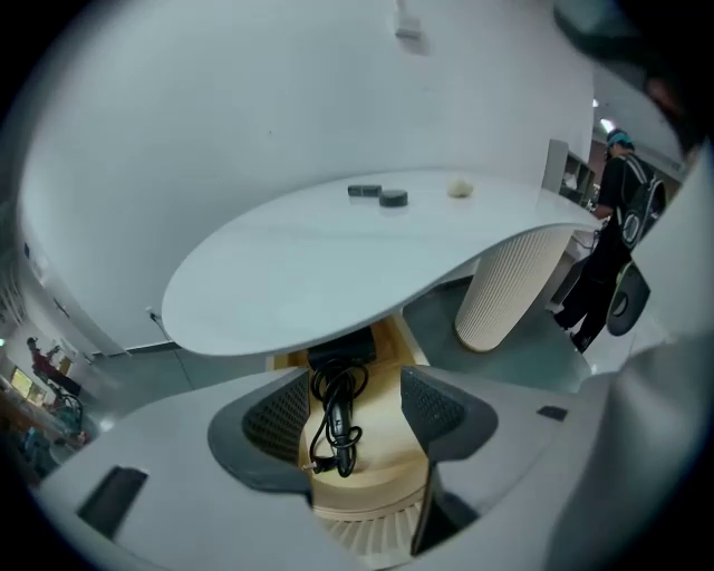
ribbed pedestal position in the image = (502,290)
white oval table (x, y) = (312,279)
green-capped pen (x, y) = not in frame
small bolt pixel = small bolt not found
